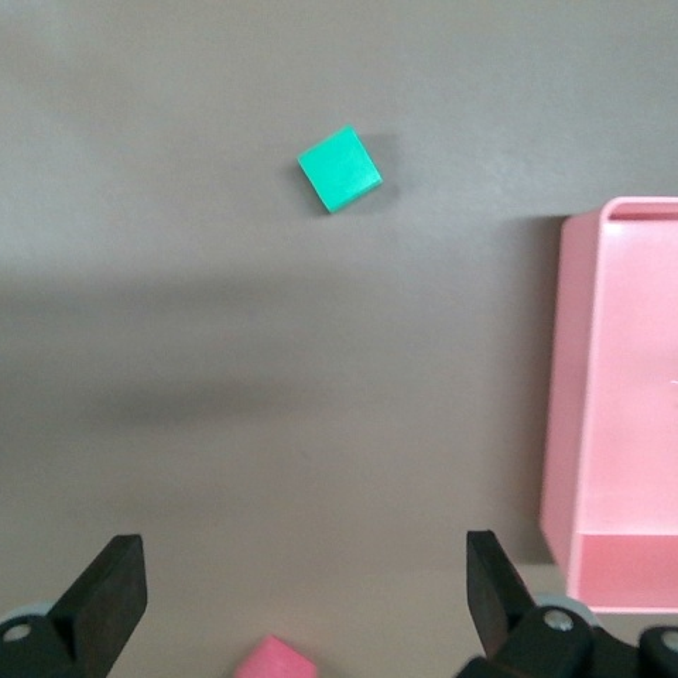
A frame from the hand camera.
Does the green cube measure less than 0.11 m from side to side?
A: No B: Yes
B: Yes
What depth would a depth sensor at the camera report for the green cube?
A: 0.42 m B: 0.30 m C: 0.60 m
A: 0.42 m
